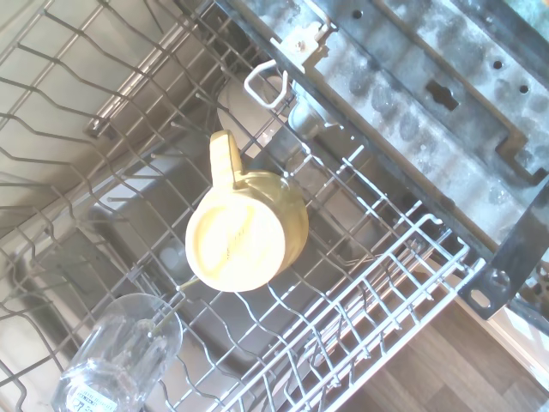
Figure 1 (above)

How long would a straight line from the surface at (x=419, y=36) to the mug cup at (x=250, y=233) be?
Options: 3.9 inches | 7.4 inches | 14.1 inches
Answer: 7.4 inches
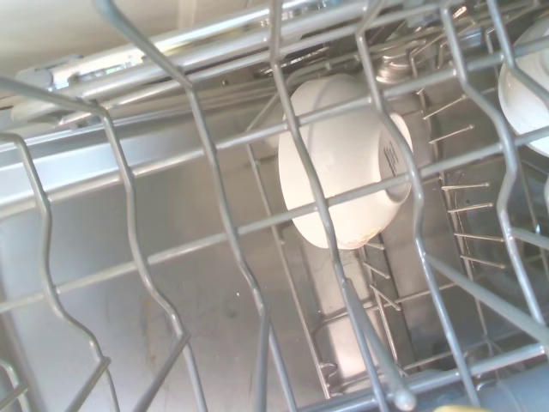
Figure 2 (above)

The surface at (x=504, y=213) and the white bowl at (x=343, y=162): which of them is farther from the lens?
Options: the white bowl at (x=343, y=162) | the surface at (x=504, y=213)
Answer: the white bowl at (x=343, y=162)
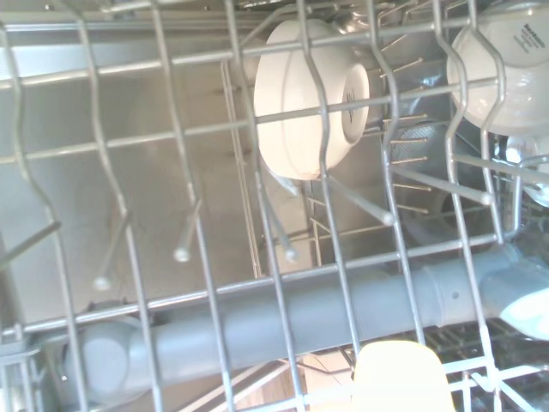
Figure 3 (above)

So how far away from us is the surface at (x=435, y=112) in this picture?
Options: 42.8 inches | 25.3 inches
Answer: 25.3 inches
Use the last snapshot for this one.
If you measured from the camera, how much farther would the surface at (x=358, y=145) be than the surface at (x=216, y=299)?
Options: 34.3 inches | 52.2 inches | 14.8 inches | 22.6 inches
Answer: 14.8 inches
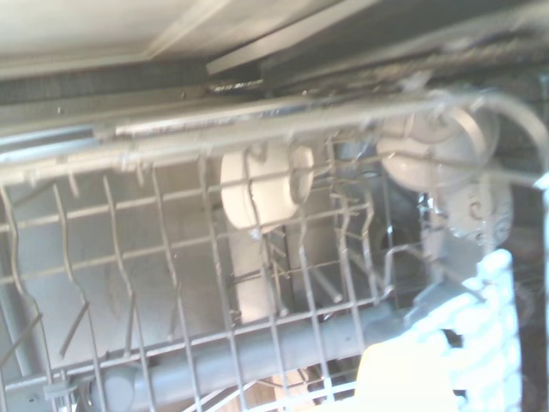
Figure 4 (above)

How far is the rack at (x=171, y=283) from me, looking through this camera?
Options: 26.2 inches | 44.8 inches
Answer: 26.2 inches
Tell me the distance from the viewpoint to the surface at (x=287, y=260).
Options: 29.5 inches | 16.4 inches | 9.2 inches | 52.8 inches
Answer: 29.5 inches
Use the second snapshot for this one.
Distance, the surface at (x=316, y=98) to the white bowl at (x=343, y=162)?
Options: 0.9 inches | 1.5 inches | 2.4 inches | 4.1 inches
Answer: 2.4 inches
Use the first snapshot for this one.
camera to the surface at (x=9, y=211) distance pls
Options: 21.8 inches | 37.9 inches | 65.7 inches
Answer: 21.8 inches
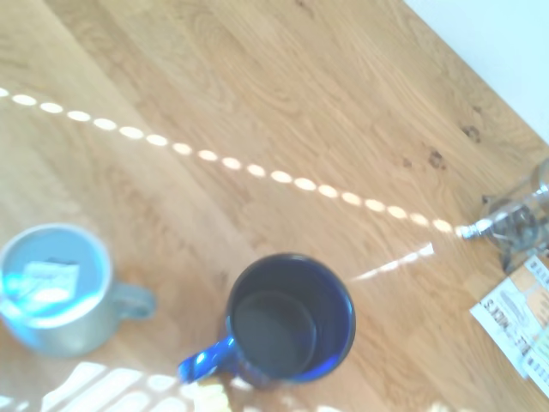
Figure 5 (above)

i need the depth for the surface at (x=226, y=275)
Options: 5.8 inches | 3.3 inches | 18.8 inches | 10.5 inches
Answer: 18.8 inches
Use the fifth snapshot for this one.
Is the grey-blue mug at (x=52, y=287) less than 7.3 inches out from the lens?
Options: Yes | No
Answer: No
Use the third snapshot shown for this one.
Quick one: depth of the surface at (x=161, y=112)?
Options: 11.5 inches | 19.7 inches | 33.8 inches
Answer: 19.7 inches
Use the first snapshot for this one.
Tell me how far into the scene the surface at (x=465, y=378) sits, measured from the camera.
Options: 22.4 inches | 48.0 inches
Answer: 48.0 inches
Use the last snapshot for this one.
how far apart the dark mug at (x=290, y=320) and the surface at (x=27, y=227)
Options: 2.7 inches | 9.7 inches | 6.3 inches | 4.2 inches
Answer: 9.7 inches
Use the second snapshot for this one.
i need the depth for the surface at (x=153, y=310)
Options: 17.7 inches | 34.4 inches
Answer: 17.7 inches
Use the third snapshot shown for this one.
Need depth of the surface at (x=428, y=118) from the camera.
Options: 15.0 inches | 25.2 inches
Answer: 25.2 inches
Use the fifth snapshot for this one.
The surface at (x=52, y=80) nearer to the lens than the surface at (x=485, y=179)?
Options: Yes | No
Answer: Yes
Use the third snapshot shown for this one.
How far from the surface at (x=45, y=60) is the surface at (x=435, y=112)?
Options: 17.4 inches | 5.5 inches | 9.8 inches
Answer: 17.4 inches
